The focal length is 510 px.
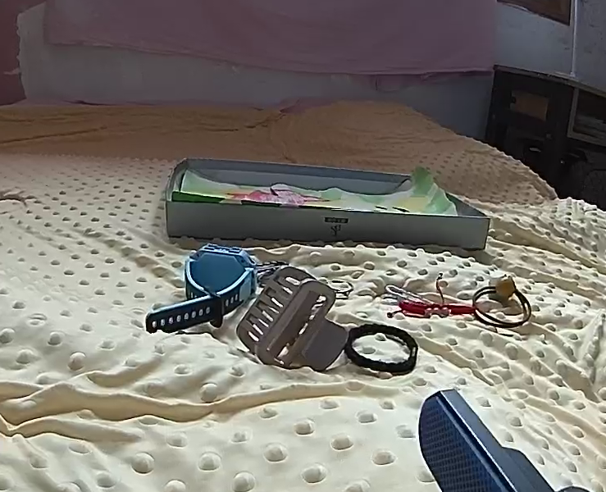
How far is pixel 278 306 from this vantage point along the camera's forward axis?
30.3cm

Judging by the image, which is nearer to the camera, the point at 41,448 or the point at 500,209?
the point at 41,448

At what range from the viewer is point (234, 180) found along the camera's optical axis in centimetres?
70.9

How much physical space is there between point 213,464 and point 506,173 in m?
0.861

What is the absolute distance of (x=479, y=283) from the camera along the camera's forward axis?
441 millimetres

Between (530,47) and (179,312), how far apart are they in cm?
162.3

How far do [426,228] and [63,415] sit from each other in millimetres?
399

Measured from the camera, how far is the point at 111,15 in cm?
124.3

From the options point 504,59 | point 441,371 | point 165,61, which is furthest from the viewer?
point 504,59

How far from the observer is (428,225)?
0.514 metres

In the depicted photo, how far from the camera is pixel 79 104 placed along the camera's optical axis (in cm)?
130.9

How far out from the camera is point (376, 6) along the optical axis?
1.357 m

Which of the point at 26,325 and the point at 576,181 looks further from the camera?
the point at 576,181

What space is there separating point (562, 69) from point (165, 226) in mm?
1611

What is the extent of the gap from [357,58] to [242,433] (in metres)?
1.349

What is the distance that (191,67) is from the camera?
4.429 ft

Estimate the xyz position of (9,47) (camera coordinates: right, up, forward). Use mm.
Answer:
(-840, 600, 1223)

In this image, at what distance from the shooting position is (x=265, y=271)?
43.1 centimetres

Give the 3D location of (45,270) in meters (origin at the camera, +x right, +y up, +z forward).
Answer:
(-0.211, -0.020, 0.378)

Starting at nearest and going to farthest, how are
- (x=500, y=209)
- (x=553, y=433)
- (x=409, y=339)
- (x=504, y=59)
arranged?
1. (x=553, y=433)
2. (x=409, y=339)
3. (x=500, y=209)
4. (x=504, y=59)

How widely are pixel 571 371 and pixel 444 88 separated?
1.310 meters

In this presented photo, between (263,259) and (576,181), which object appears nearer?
(263,259)

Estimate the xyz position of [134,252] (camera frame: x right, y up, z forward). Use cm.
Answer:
(-14.8, -0.5, 42.9)
